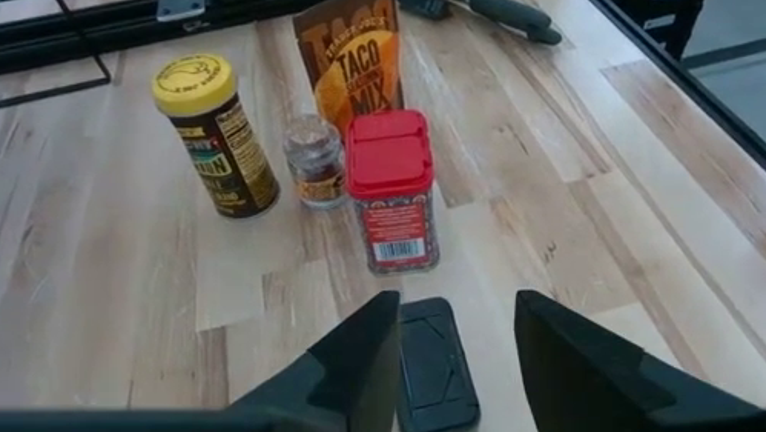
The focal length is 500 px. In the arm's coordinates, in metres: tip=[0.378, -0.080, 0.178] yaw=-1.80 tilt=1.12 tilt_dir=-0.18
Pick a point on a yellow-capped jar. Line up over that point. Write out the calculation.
Yellow-capped jar: at (195, 88)
Spot straight below the gripper: below the picture
Offset right in the picture ≈ -0.145 m
Offset up in the picture ≈ 0.194 m
Picture right, in the arm's axes = (cos(yaw), sin(yaw)) = (cos(-1.80), sin(-1.80)) = (-0.227, -0.974)
Picture up, in the arm's axes = (-sin(yaw), cos(yaw)) = (0.974, -0.227)
Move = offset right × picture right + offset up × picture up = -0.145 × (-0.227, -0.974) + 0.194 × (0.974, -0.227) = (0.222, 0.097) m
Goal = tip + move = (0.378, -0.080) + (0.222, 0.097) = (0.600, 0.017) m
Distance to move = √(0.222² + 0.097²) = 0.242 m
Already lined up (within 0.02 m)? 0.242 ≥ 0.02, so no
